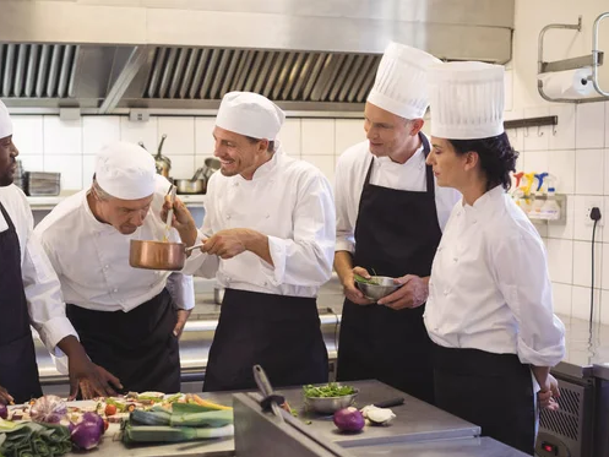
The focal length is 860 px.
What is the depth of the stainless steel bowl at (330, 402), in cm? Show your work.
Opposite edges: (304, 401), (356, 397)
Real size ~ 13.9 cm
Size in the image = sqrt((356 - 304)**2 + (401 - 397)**2) = 52 px
Distance = focal length * real size / size in the image = 860 * 13.9 / 52 = 229.9 cm
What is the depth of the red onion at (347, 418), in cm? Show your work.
Opposite edges: (333, 420), (365, 420)
Real size ~ 8.0 cm
Size in the image = 365 - 333 = 32 px
Distance = focal length * real size / size in the image = 860 * 8.0 / 32 = 215.0 cm
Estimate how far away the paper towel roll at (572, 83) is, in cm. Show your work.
Opposite edges: (542, 88), (592, 81)
Real size ~ 21.5 cm
Size in the image = sqrt((592 - 542)**2 + (88 - 81)**2) = 50 px
Distance = focal length * real size / size in the image = 860 * 21.5 / 50 = 369.8 cm
